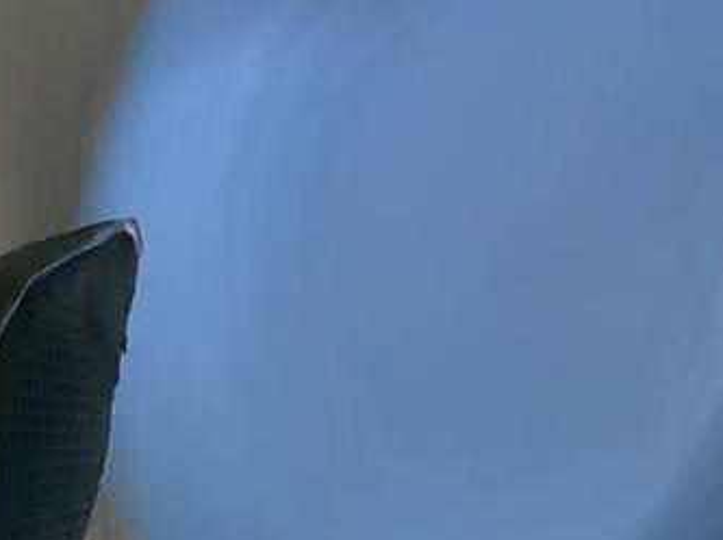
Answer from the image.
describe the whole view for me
A smooth, blurry blue surface with a curved edge fills most of the frame, very close to the camera. A dark, pointed gripper finger comes in from the left, and a plain brownish-grey background shows at the upper left. I can't tell for sure what the blue thing is.

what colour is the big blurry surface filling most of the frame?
It's blue.

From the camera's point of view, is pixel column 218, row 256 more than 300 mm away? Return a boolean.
False

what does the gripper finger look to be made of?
It looks like textured rubber or plastic, with a fine grid pattern on its face.

